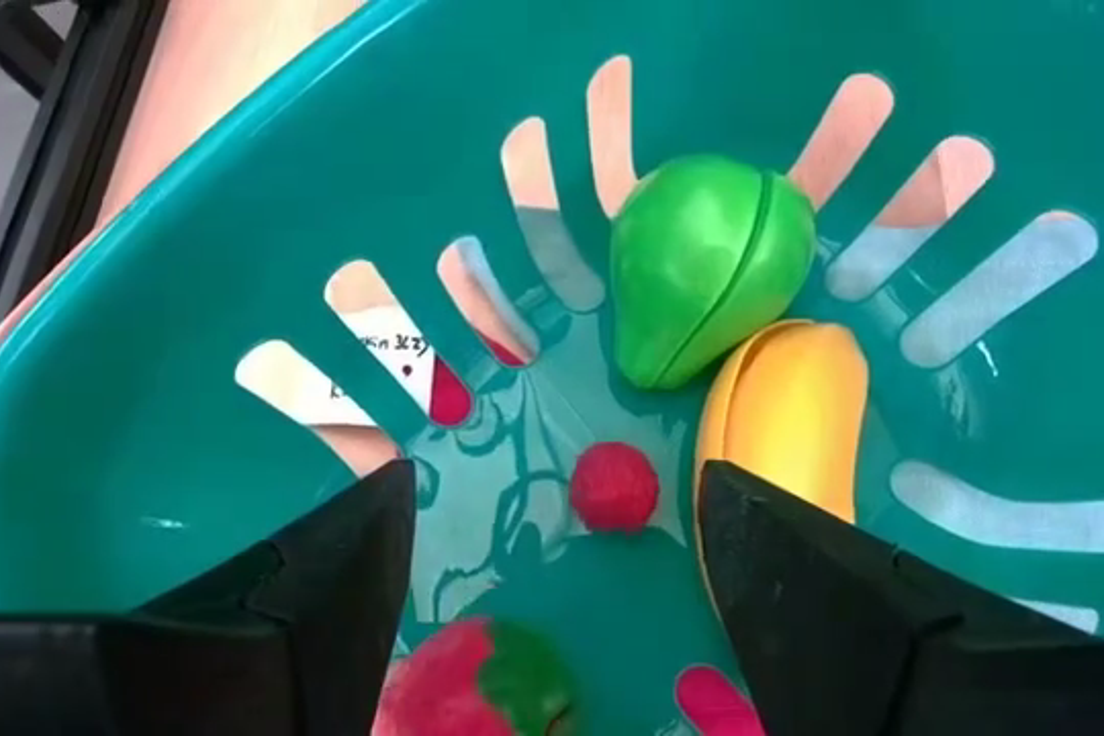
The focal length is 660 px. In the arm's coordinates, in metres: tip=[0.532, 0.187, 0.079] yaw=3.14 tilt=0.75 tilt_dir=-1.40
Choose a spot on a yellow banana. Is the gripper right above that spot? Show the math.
Yellow banana: at (788, 442)
Spot straight below the gripper: (585, 550)
Offset right in the image ≈ 0.048 m
Offset up in the image ≈ 0.018 m
Image right, in the arm's axes = (cos(yaw), sin(yaw)) = (cos(3.14), sin(3.14)) = (-1.000, 0.002)
Image up, in the arm's axes = (-sin(yaw), cos(yaw)) = (-0.002, -1.000)
Move = offset right × image right + offset up × image up = 0.048 × (-1.000, 0.002) + 0.018 × (-0.002, -1.000) = (-0.048, -0.018) m
New position = tip + move = (0.532, 0.187) + (-0.048, -0.018) = (0.484, 0.169) m
Distance to move = √((-0.048)² + (-0.018)²) = 0.051 m
Lined up (within 0.02 m)? 0.051 ≥ 0.02, so no
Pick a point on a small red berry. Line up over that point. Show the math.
Small red berry: at (612, 487)
Spot straight below the gripper: (585, 550)
Offset right in the image ≈ 0.008 m
Offset up in the image ≈ 0.015 m
Image right, in the arm's axes = (cos(yaw), sin(yaw)) = (cos(3.14), sin(3.14)) = (-1.000, 0.002)
Image up, in the arm's axes = (-sin(yaw), cos(yaw)) = (-0.002, -1.000)
Move = offset right × image right + offset up × image up = 0.008 × (-1.000, 0.002) + 0.015 × (-0.002, -1.000) = (-0.008, -0.015) m
New position = tip + move = (0.532, 0.187) + (-0.008, -0.015) = (0.524, 0.172) m
Distance to move = √((-0.008)² + (-0.015)²) = 0.017 m
Lined up to begin with (within 0.02 m)? 0.017 < 0.02, so yes
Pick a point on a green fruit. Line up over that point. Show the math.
Green fruit: at (708, 244)
Spot straight below the gripper: (585, 550)
Offset right in the image ≈ 0.035 m
Offset up in the image ≈ 0.064 m
Image right, in the arm's axes = (cos(yaw), sin(yaw)) = (cos(3.14), sin(3.14)) = (-1.000, 0.002)
Image up, in the arm's axes = (-sin(yaw), cos(yaw)) = (-0.002, -1.000)
Move = offset right × image right + offset up × image up = 0.035 × (-1.000, 0.002) + 0.064 × (-0.002, -1.000) = (-0.035, -0.064) m
New position = tip + move = (0.532, 0.187) + (-0.035, -0.064) = (0.497, 0.123) m
Distance to move = √((-0.035)² + (-0.064)²) = 0.073 m
Lined up to begin with (within 0.02 m)? 0.073 ≥ 0.02, so no
